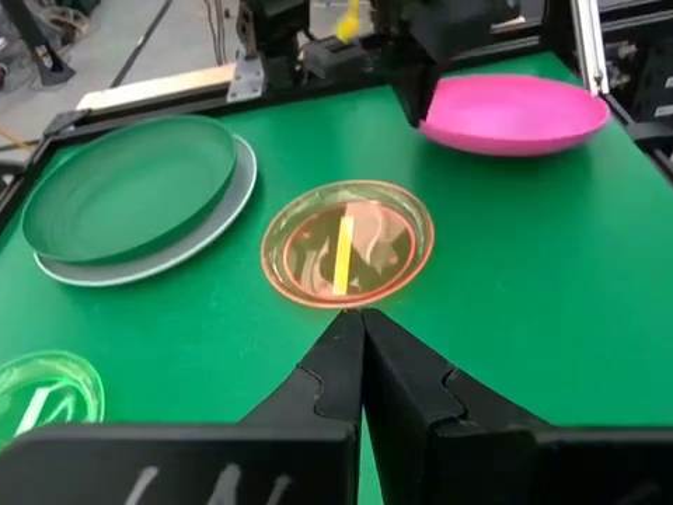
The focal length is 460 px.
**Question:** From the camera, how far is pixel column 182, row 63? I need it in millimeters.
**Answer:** 3061

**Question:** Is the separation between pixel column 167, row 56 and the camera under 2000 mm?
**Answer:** No.

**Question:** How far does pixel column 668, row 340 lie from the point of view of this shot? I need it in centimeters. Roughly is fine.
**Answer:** 30

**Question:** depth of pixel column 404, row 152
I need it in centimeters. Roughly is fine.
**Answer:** 50

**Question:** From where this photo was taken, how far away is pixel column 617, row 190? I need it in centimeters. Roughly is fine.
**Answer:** 40

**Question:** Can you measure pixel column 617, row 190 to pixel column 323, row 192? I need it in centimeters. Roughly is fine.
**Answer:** 27

